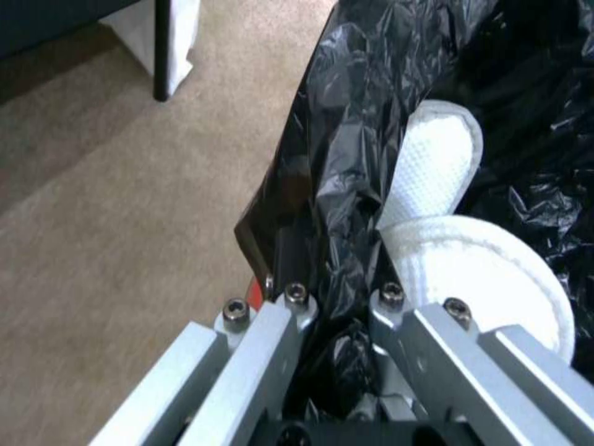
Taking depth into account, pixel (169, 170) and pixel (484, 133) are 488 mm apart.
Taking depth into account, pixel (251, 78) and pixel (100, 131) are 323 mm apart.
Taking depth into account, pixel (154, 107) and pixel (186, 279) are 263 mm apart.
The nearer to the camera, of pixel (154, 107) and pixel (186, 279), is pixel (186, 279).
The photo places pixel (100, 131) at a depth of 508 mm.
The camera sees pixel (484, 133) at a depth of 184 mm.
